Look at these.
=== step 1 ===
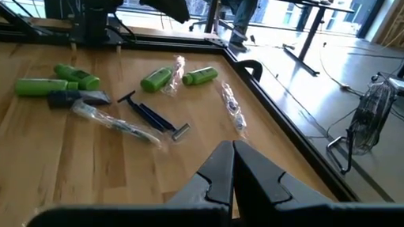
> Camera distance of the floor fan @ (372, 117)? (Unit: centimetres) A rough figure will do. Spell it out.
One hundred sixty-eight centimetres.
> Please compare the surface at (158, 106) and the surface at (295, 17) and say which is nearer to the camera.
The surface at (158, 106).
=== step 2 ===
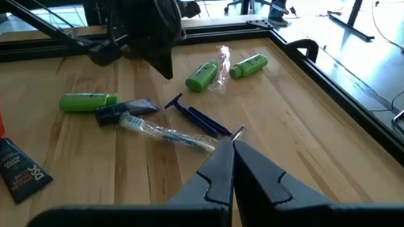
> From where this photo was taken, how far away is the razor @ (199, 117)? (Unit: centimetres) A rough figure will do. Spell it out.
Forty-four centimetres.
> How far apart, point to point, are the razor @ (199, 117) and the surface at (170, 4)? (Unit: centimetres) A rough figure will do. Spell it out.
Nineteen centimetres.
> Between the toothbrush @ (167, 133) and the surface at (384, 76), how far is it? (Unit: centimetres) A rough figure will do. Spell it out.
Two hundred forty-five centimetres.
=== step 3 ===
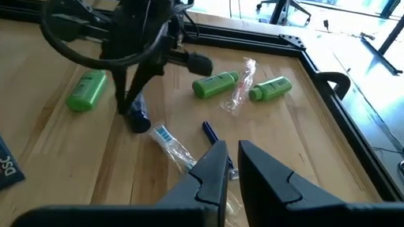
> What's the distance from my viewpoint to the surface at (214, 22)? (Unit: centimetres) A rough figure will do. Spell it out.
Seventy centimetres.
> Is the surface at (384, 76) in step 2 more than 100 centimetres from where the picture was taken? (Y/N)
Y.
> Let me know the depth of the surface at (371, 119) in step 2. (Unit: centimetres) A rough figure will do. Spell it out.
Forty-two centimetres.
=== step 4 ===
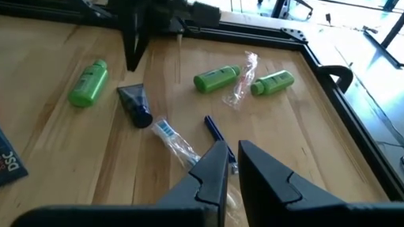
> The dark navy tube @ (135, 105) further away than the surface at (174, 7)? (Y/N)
Y.
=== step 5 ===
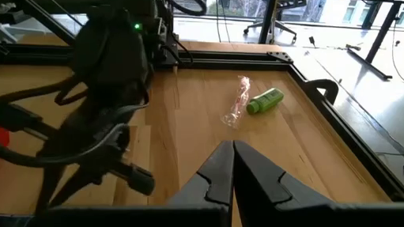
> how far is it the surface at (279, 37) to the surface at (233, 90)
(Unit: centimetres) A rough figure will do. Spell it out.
Three hundred twelve centimetres.
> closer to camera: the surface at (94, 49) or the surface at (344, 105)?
The surface at (94, 49).
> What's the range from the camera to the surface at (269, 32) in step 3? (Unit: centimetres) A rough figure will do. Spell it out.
Seventy-one centimetres.
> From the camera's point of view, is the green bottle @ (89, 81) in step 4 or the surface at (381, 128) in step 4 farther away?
The surface at (381, 128) in step 4.
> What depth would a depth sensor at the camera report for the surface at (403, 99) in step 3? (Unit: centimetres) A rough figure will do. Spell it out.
Two hundred twenty-six centimetres.
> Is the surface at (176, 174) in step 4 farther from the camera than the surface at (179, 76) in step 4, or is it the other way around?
The surface at (179, 76) in step 4.
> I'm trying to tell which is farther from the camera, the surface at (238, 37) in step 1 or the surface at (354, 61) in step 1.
The surface at (354, 61) in step 1.
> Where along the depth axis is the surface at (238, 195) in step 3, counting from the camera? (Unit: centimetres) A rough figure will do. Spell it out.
Thirty-four centimetres.
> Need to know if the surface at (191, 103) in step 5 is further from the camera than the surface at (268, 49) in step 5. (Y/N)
N.
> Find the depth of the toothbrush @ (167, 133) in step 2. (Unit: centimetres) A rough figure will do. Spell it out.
Forty-one centimetres.
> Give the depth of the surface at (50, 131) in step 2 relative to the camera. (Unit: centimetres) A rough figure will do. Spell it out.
Forty-two centimetres.
